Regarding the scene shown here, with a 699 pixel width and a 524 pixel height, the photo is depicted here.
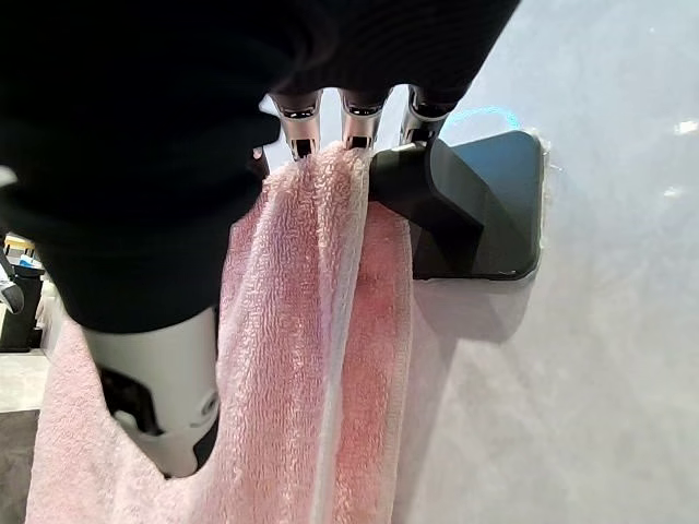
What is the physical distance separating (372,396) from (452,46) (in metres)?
0.16

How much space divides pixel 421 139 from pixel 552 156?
0.12 m

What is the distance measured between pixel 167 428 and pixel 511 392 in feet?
0.60

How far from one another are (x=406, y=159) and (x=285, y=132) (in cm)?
5.1

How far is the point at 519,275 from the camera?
0.20 meters

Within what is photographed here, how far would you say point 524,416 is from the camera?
187 millimetres

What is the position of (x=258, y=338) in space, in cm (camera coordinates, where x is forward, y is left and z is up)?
(13.6, 2.9, -2.4)

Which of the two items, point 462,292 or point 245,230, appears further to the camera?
point 462,292

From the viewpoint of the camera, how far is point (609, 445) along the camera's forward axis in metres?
0.16

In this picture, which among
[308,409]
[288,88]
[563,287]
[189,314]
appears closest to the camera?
[189,314]

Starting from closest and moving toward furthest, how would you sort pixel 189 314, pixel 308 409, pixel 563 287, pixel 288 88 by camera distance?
1. pixel 189 314
2. pixel 288 88
3. pixel 308 409
4. pixel 563 287

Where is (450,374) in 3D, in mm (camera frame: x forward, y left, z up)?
(217, -74, -61)

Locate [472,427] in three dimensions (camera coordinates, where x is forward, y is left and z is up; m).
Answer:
(0.203, -0.082, -0.088)

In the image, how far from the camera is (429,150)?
5.44 inches

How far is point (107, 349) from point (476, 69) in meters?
0.10

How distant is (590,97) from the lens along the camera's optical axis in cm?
20.0

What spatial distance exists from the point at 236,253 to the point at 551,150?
0.20m

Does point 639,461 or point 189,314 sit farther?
point 639,461

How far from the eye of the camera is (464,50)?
72 mm

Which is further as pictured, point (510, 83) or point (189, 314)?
point (510, 83)

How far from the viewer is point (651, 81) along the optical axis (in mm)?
182

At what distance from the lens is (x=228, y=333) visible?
14.5cm

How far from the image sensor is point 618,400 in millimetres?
163
